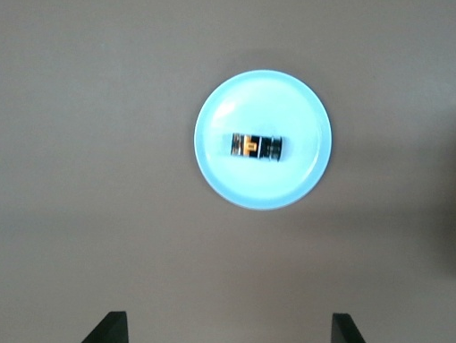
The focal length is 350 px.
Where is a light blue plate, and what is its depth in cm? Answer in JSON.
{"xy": [267, 103], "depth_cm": 46.6}
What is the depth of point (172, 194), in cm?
50.7
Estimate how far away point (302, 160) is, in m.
0.48
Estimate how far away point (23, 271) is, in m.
0.54
